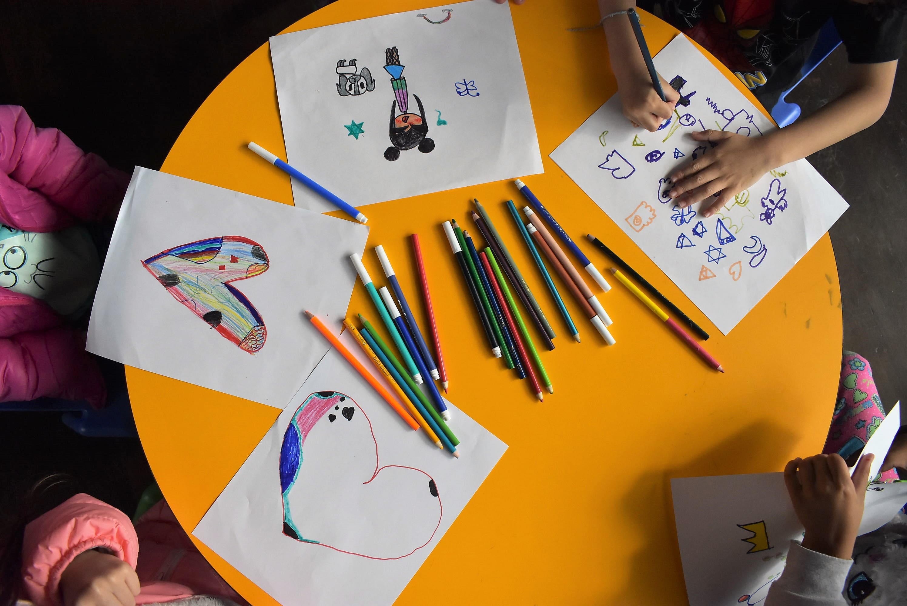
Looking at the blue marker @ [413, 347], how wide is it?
1.0 cm.
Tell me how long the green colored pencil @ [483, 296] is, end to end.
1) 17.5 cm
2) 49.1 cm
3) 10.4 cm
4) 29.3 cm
1) 17.5 cm
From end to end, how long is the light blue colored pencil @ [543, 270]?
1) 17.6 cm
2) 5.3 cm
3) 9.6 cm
1) 17.6 cm
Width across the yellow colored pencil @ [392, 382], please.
0.6 cm.
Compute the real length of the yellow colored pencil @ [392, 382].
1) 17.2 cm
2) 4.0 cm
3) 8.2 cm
1) 17.2 cm
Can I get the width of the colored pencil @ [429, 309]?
0.8 cm.
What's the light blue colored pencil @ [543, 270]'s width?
0.8 cm.
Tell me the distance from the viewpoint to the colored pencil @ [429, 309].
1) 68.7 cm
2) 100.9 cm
1) 68.7 cm
